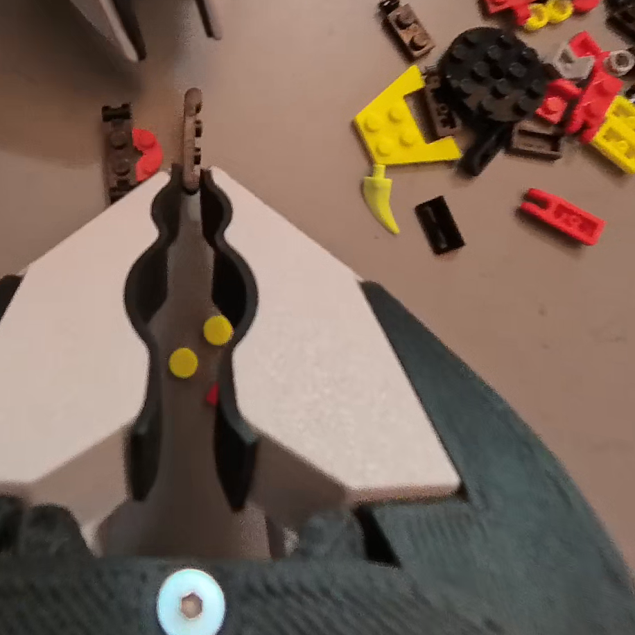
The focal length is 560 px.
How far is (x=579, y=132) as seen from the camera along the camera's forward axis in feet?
0.597

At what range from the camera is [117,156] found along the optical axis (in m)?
0.147

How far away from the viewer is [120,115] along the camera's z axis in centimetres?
14.4

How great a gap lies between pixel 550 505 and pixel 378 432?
19 millimetres

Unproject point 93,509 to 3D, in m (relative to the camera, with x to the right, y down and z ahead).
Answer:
(-0.029, 0.024, 0.071)

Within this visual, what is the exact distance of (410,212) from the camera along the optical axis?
175 mm

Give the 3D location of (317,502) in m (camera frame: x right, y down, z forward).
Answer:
(-0.001, 0.021, 0.073)

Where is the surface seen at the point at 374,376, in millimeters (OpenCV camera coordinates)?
(6, 7, 83)

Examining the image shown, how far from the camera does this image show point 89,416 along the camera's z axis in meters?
0.070

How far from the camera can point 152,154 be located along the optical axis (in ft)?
0.495

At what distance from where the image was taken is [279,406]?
76 mm

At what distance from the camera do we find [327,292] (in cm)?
9.5

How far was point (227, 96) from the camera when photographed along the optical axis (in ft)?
0.523
